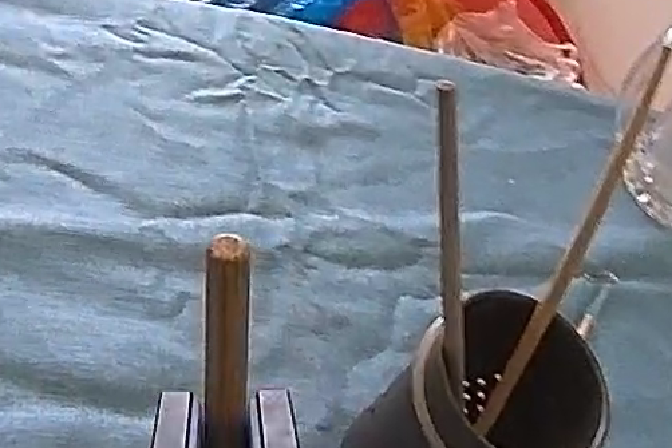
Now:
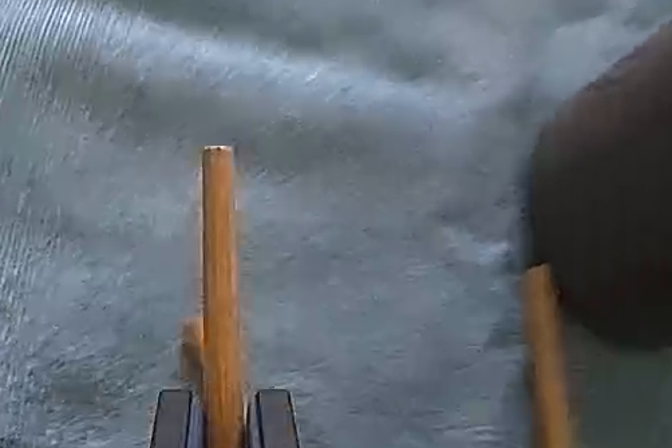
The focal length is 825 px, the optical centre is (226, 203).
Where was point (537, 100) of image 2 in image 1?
[339, 420]
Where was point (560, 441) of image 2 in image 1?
out of view
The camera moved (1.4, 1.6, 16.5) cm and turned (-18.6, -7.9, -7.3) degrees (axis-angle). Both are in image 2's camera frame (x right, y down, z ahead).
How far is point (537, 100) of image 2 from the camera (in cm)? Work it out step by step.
In image 1: (339, 420)
Lens distortion: too large to triangulate
Depth by eye: about 22.8 cm
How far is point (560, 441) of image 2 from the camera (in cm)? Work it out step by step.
In image 1: out of view, so can't triangulate
Depth by eye: about 18.5 cm
